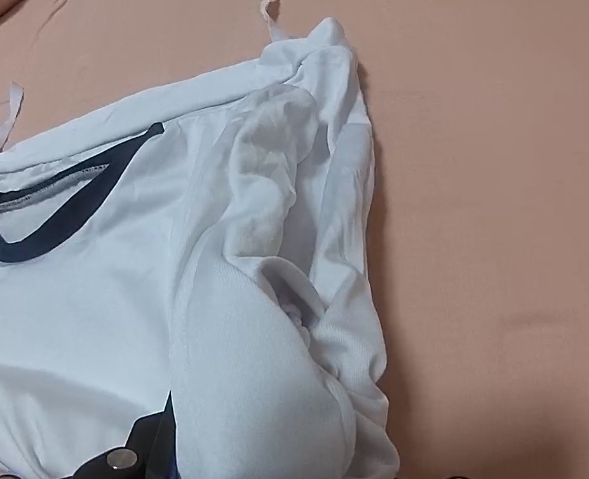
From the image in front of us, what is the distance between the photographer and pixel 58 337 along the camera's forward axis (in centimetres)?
17.3

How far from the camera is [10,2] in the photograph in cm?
51.6

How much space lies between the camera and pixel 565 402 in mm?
126

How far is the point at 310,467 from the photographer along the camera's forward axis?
0.215ft

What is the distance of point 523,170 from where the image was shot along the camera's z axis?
0.576ft

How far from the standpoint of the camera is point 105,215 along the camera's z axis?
7.75 inches

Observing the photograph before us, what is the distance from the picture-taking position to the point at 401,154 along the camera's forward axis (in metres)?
0.190

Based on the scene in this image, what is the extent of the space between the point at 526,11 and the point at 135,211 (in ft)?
1.079

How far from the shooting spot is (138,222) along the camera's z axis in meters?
0.192

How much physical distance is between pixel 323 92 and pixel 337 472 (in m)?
0.179

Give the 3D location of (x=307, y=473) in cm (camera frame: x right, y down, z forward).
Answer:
(0.4, 4.4, 6.5)

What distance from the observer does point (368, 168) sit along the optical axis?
0.578 feet

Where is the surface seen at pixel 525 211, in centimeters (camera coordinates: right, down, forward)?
(11.2, -1.6, 16.5)

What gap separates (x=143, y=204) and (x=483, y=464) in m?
0.198

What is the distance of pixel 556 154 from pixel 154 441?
22.5 cm

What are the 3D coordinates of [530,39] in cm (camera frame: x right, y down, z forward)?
(17.6, -14.8, 22.1)
